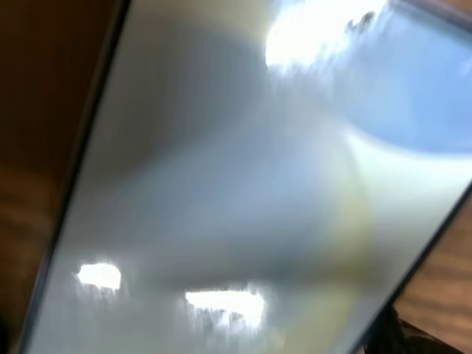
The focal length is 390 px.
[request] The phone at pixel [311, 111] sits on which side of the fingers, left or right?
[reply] right
